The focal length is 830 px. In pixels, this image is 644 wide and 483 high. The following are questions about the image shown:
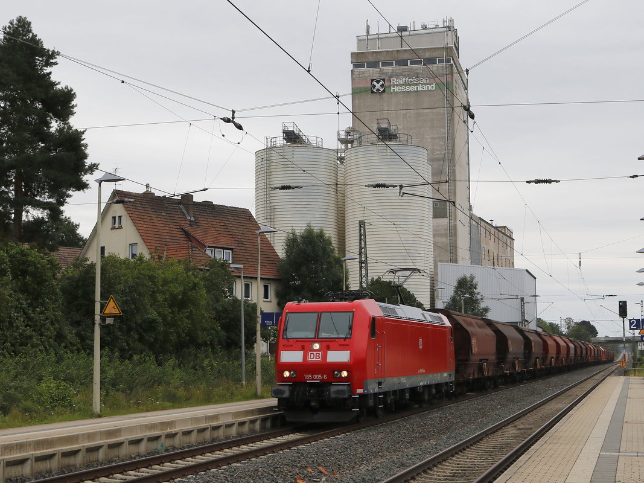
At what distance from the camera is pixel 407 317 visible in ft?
80.6

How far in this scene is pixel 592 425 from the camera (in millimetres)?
20524

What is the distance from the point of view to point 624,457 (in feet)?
46.8

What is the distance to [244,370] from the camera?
33.8 metres

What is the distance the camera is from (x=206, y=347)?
135 ft

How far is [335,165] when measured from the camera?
250 ft

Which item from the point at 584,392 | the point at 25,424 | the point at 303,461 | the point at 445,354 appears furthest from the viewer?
the point at 584,392

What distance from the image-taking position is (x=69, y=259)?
6241 centimetres

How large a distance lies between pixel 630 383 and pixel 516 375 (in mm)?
7330

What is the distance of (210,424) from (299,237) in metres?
42.0

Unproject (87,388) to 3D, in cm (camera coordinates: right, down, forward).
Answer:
(-731, 459, 2567)

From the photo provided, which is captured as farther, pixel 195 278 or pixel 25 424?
pixel 195 278

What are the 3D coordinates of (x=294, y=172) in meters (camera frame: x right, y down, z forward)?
(-2.42, -6.15, 73.53)

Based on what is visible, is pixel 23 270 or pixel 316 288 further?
pixel 316 288

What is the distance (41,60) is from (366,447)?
1107 inches

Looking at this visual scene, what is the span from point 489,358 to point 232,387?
1212 cm

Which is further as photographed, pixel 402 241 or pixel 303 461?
pixel 402 241

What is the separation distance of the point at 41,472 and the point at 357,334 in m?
9.06

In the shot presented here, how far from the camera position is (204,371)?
3565 cm

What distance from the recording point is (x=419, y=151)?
7245 cm

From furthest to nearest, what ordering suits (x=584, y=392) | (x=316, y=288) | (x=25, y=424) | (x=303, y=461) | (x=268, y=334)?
(x=316, y=288) > (x=268, y=334) > (x=584, y=392) > (x=25, y=424) > (x=303, y=461)

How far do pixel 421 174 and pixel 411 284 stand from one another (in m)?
9.92

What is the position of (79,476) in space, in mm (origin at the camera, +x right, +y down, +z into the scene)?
(-3675, 3552, 12462)
